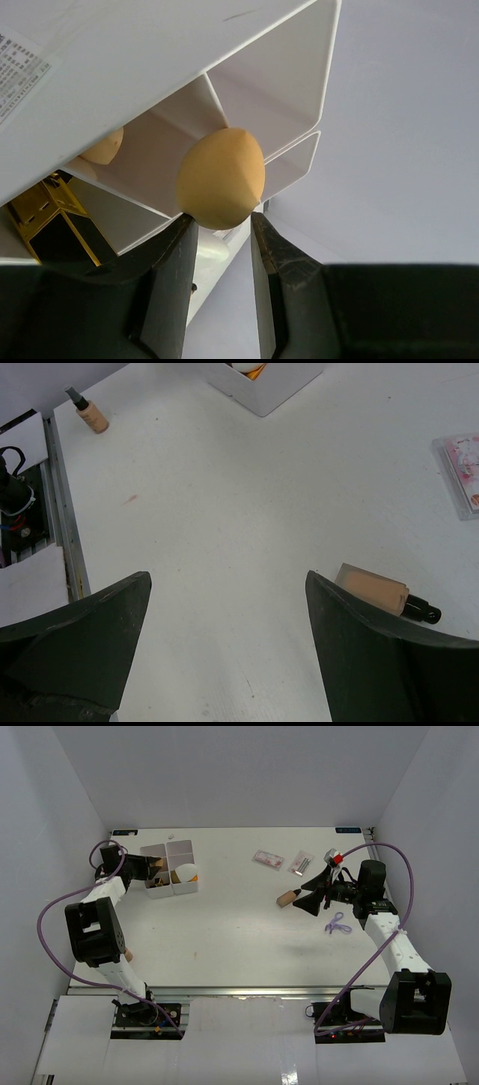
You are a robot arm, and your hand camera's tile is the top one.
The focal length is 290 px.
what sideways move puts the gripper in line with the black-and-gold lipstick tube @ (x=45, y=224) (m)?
0.084 m left
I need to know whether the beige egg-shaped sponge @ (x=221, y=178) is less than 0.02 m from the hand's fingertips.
no
